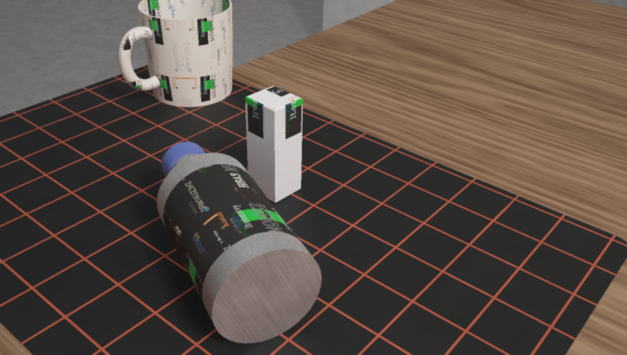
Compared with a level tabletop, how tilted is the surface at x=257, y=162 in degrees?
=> 90 degrees
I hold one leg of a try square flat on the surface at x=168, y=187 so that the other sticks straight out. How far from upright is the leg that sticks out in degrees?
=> 52 degrees
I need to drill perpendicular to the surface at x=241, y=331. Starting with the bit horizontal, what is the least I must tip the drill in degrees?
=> 0 degrees
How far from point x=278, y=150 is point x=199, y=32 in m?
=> 0.16 meters
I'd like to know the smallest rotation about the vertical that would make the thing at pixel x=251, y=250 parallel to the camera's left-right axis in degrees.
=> 63 degrees
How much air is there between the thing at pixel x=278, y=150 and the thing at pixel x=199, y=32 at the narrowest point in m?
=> 0.13 meters
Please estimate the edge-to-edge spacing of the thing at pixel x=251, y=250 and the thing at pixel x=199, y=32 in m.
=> 0.13 meters
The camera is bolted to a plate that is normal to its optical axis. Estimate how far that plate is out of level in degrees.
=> 57 degrees
